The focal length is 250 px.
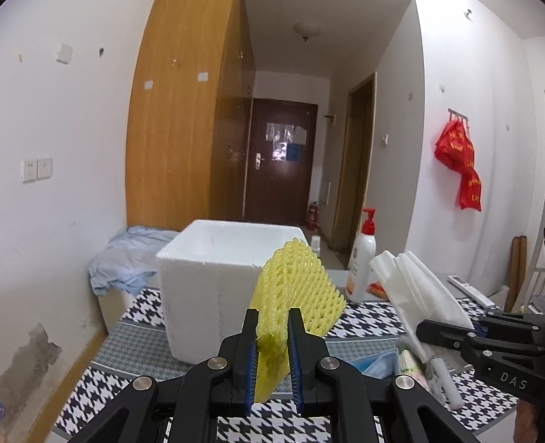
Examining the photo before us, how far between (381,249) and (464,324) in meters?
1.779

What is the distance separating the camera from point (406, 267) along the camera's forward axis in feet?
0.613

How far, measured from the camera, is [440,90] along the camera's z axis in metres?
1.188

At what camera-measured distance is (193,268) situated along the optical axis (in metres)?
0.246

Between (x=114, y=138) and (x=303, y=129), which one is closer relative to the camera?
(x=114, y=138)

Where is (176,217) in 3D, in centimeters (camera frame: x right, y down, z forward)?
(-60.6, -3.3, 147.3)

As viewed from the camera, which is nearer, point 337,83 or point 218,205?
point 218,205

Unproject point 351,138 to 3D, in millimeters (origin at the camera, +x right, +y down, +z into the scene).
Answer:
(924, -1007, 2715)

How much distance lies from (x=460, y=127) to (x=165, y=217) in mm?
2024

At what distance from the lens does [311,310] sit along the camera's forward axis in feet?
0.466

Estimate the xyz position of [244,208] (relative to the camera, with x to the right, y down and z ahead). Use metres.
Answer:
(-0.455, -0.218, 4.014)

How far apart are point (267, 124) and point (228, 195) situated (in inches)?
77.74

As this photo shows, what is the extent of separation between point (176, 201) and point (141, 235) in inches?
12.08

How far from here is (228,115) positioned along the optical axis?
1795 mm

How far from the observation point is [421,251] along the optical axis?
144.9 cm

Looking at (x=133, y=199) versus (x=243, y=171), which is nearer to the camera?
(x=133, y=199)

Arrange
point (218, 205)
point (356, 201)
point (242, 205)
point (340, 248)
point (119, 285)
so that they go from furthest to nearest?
point (242, 205) → point (340, 248) → point (356, 201) → point (218, 205) → point (119, 285)

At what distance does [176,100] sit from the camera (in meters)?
1.295

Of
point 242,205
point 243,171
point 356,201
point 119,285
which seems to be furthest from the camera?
point 242,205

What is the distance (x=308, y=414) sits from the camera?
0.200 feet

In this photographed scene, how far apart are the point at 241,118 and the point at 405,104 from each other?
1.766 meters

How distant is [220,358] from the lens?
7.6cm

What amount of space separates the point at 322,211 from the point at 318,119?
152.2cm
